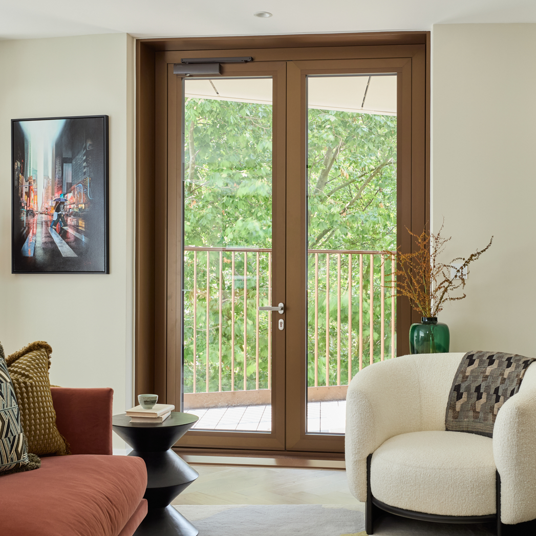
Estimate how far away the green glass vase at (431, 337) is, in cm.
358.6
